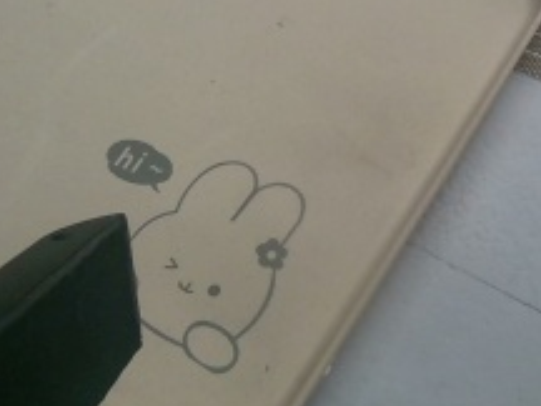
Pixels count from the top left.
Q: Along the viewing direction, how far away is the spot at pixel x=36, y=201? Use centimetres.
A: I'd say 23.5 centimetres.
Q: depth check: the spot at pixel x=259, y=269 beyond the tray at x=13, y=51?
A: No
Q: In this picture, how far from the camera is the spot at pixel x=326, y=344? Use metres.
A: That's 0.181 metres.
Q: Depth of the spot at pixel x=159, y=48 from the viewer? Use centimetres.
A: Estimated at 26.9 centimetres.
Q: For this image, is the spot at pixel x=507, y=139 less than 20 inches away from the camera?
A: Yes
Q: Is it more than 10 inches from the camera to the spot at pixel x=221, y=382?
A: No
